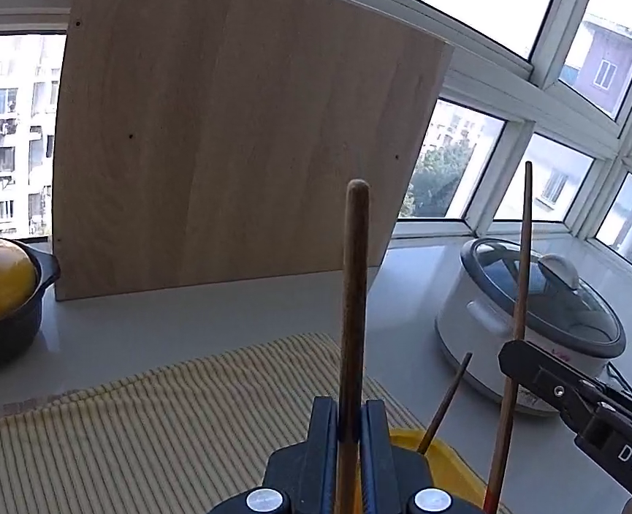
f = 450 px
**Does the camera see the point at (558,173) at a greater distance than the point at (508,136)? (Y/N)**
Y.

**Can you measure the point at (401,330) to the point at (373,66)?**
~37.9 cm.

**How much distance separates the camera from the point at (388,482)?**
~8.1 cm.

